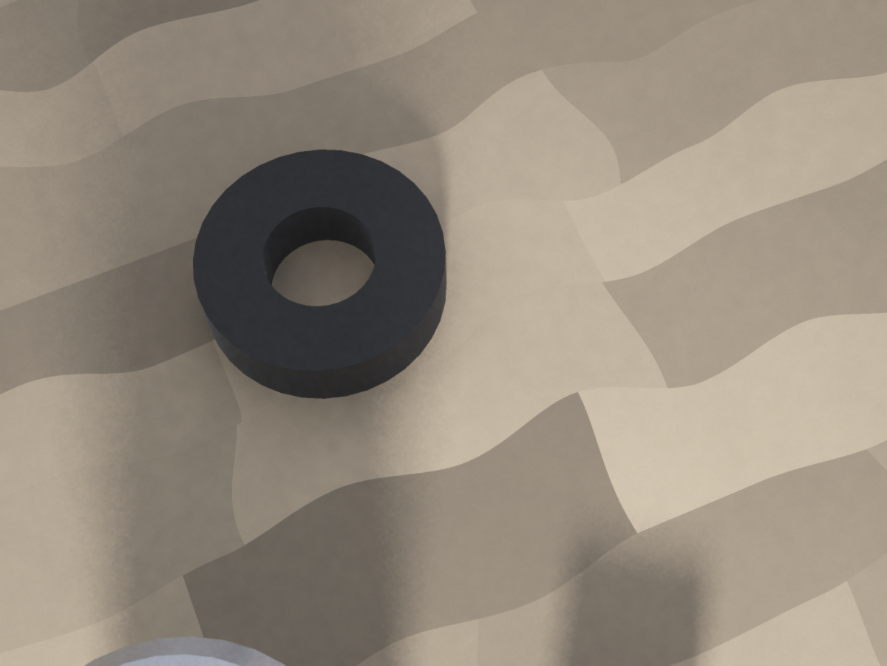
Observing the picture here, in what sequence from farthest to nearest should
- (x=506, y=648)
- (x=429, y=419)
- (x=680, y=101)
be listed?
(x=680, y=101)
(x=429, y=419)
(x=506, y=648)

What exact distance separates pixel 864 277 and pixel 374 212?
14.5 centimetres

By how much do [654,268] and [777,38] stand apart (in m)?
0.095

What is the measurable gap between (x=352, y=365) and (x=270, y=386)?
0.099 feet

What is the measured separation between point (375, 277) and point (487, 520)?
0.242 feet

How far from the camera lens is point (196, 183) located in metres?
0.417

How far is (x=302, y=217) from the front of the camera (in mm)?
393

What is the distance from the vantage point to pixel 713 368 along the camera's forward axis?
0.386 m

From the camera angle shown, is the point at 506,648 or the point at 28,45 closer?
the point at 506,648

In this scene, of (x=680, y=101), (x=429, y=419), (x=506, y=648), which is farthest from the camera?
(x=680, y=101)

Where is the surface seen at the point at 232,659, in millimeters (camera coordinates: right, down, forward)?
(-36, 56, 231)

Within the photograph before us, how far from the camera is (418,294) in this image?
0.377 m

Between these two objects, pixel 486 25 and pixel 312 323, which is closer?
pixel 312 323

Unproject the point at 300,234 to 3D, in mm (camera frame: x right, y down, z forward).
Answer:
(-42, -29, 401)

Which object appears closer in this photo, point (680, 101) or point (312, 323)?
point (312, 323)

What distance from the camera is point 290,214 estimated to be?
38.9 cm

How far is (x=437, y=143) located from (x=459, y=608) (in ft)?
0.479

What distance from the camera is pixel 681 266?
40.1cm

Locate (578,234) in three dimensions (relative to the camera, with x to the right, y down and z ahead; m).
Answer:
(0.040, -0.030, 0.407)

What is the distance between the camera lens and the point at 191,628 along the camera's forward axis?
35.6 cm

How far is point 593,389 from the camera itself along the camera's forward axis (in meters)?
0.384

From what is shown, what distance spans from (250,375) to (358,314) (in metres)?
0.037

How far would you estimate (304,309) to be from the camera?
375 mm
